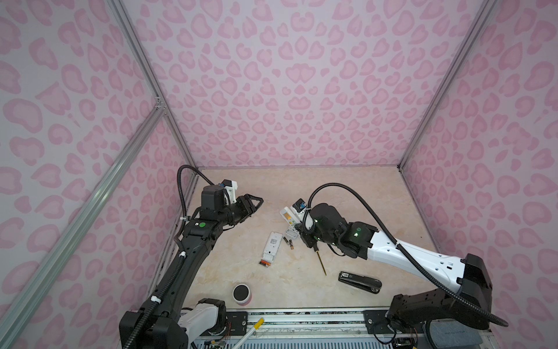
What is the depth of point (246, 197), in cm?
70.5
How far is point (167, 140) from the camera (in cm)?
100.8
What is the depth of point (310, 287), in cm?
82.9
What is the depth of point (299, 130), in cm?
108.8
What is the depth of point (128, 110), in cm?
76.9
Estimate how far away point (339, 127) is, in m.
1.080
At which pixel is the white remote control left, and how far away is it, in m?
(273, 242), 0.927 m
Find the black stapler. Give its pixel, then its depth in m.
(373, 285), 0.794 m
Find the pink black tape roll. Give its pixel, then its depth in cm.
(241, 294), 76.6 cm
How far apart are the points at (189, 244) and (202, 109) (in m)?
0.694
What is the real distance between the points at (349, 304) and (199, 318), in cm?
52.3
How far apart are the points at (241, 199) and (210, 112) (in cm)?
53.6
